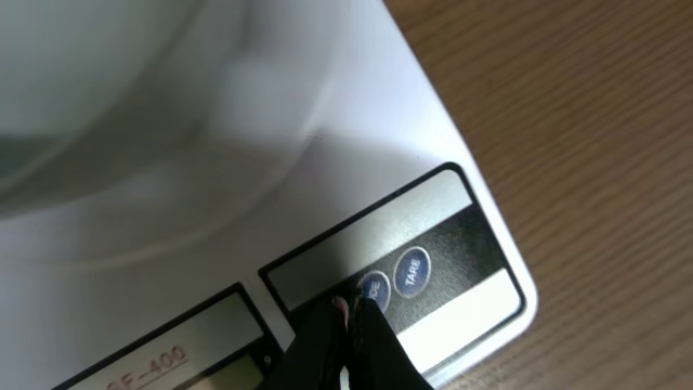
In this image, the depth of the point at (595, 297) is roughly 13 centimetres.
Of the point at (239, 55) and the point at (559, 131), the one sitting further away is the point at (559, 131).
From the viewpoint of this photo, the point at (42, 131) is 10 centimetres away.
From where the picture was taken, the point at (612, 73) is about 14 centimetres away.
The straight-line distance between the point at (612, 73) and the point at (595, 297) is 9 centimetres.
